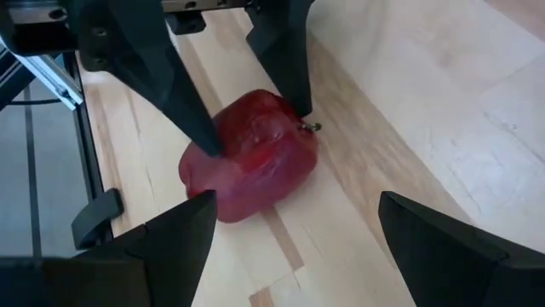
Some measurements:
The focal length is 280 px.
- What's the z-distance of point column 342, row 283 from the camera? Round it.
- 6 in.
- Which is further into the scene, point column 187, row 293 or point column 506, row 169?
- Point column 506, row 169.
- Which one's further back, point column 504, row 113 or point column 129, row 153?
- Point column 129, row 153.
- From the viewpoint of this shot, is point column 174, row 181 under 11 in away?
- Yes.
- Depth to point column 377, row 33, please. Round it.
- 7 in.
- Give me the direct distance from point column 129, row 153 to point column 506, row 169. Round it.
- 11 in.
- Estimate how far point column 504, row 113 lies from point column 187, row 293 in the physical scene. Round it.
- 7 in.
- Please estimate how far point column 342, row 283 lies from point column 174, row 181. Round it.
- 6 in.
